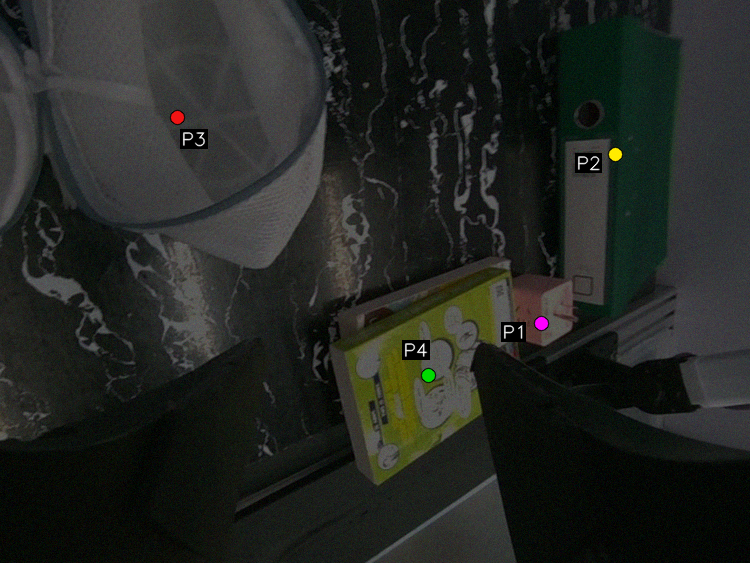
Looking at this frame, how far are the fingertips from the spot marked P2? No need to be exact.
45 centimetres
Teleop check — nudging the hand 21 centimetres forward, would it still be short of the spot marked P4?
no
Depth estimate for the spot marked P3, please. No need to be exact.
30 centimetres
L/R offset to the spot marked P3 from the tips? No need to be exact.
left: 13 centimetres
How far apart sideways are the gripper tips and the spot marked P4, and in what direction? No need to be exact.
right: 5 centimetres
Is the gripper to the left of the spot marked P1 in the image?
yes
